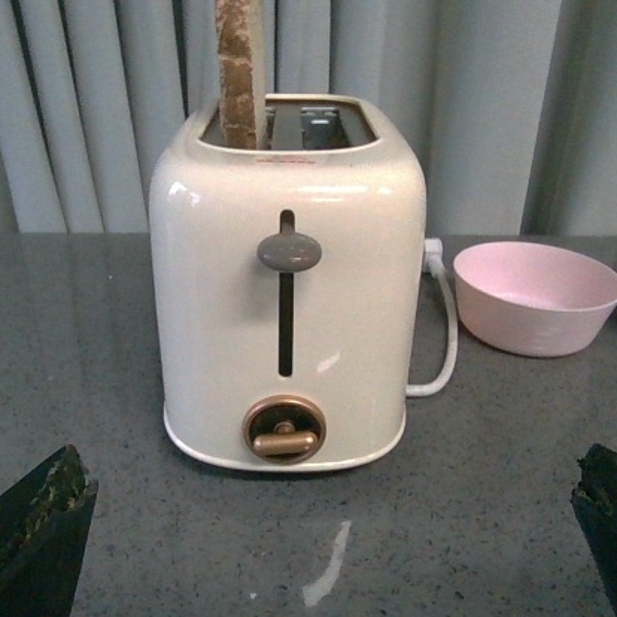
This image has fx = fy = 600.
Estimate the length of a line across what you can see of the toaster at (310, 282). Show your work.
True size ≈ 11.7 cm
Opposite edges: (154, 282), (419, 282)
Apparent size = 419 - 154 = 265 px
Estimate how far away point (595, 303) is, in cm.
42.6
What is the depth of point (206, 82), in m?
0.540
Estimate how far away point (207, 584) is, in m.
0.254
